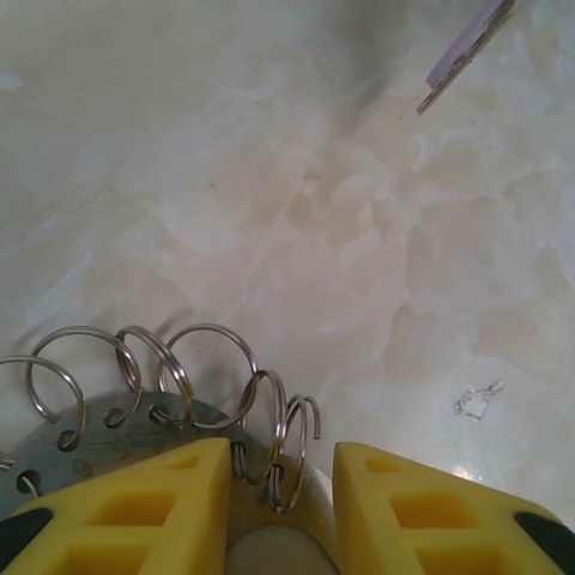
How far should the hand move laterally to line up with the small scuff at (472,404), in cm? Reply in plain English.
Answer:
Probably 4.9 centimetres right.
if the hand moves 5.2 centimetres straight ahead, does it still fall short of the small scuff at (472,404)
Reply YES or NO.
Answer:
NO
